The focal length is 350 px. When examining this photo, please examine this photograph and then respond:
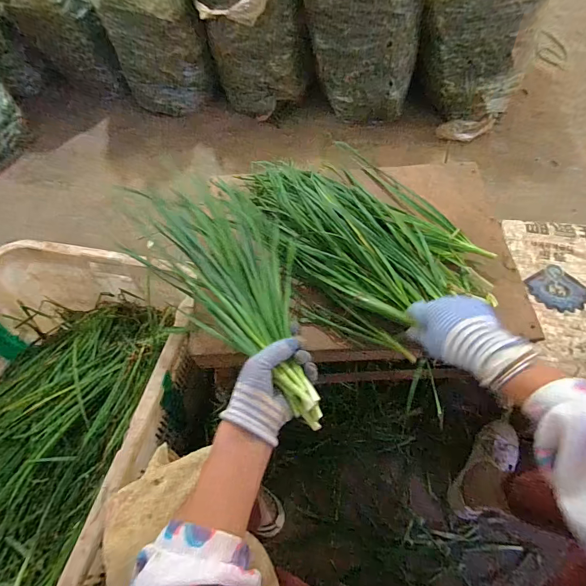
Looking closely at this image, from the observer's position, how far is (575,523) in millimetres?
304

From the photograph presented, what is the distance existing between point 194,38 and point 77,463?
143.6 centimetres

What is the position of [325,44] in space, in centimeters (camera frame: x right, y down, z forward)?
(12.0, -90.5, 128.6)

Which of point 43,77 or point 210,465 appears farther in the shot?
point 43,77

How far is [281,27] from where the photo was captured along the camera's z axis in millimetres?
1270

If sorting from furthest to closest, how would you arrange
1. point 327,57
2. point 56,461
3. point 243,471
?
point 327,57 → point 56,461 → point 243,471

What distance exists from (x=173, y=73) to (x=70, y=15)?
0.412 m

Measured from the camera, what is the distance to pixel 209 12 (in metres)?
1.166

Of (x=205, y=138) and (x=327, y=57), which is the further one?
(x=205, y=138)

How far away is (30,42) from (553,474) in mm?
2023

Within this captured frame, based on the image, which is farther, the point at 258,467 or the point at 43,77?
the point at 43,77

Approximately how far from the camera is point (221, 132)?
1523mm

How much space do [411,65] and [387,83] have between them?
0.115 meters

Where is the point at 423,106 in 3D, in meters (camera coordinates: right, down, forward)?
(0.508, -0.728, 1.376)

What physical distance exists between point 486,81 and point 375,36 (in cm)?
45.2

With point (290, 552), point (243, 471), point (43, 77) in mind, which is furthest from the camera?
point (43, 77)

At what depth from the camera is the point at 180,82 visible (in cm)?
142.5

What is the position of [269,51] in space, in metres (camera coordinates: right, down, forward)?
(-0.089, -0.896, 1.309)

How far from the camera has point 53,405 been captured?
705 mm

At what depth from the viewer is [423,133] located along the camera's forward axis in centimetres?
142.2

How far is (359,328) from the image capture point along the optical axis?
57.1cm

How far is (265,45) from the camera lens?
4.227 feet

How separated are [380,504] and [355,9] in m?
1.486
